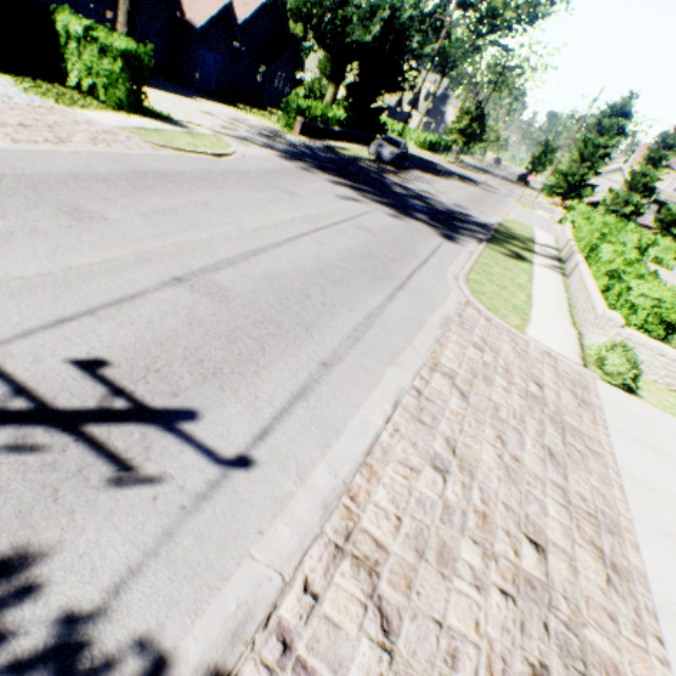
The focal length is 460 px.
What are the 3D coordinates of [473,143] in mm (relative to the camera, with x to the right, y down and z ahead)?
(19049, -27803, 69370)

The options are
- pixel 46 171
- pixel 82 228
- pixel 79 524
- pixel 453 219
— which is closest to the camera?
pixel 79 524

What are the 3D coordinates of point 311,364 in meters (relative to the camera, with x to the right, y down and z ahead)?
(-0.39, 0.38, 6.36)

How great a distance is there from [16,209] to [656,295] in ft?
45.1

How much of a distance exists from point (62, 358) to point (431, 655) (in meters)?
4.32

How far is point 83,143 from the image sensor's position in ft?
35.8

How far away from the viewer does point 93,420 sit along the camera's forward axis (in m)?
4.02

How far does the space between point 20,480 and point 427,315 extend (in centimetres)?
790

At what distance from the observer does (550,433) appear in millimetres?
7332

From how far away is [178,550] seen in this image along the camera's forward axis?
3.31 m

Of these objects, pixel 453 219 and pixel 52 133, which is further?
pixel 453 219

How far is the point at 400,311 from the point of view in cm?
937

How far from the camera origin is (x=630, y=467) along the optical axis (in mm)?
7454

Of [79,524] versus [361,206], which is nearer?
[79,524]

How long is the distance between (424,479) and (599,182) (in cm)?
7593

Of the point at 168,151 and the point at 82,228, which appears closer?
the point at 82,228

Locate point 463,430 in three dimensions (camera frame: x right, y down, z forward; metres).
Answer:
(1.65, 1.25, 6.34)

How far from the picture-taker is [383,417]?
5926 millimetres

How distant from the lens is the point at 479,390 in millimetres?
7588

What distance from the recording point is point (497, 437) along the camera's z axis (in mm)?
6531

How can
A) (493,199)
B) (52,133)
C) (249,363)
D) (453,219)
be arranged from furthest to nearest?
(493,199)
(453,219)
(52,133)
(249,363)

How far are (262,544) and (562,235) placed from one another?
28598 mm

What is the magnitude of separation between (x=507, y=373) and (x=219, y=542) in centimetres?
655
